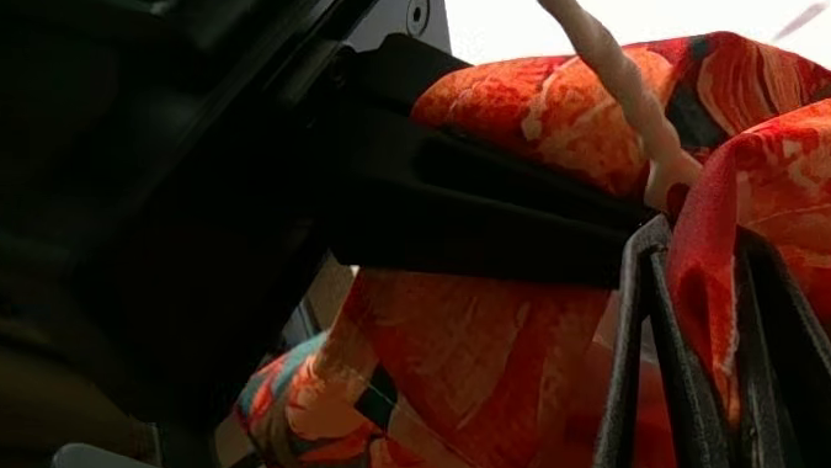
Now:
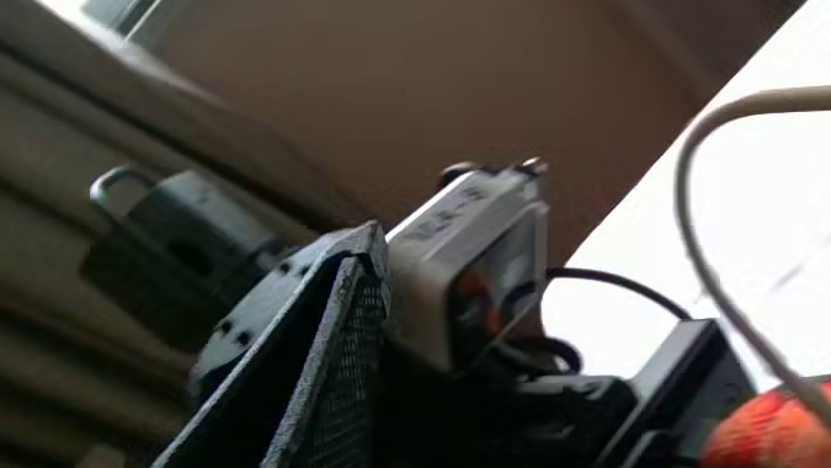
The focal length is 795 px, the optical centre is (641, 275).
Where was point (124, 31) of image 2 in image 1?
out of view
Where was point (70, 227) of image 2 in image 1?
out of view
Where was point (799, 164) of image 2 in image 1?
out of view
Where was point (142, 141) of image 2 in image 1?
out of view
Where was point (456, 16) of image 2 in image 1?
out of view
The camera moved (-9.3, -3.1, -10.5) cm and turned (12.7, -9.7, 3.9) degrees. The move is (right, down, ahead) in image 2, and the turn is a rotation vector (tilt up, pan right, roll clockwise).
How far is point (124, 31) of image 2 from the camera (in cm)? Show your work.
Match in image 1: out of view, so can't triangulate
Estimated depth ≈ 135.3 cm
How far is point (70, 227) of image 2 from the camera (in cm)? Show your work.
Match in image 1: out of view, so can't triangulate
Estimated depth ≈ 133.9 cm
